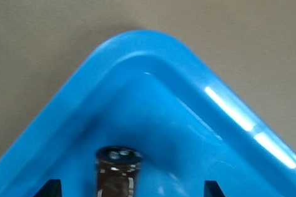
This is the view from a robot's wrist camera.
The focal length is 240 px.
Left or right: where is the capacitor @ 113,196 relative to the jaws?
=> My answer: left.
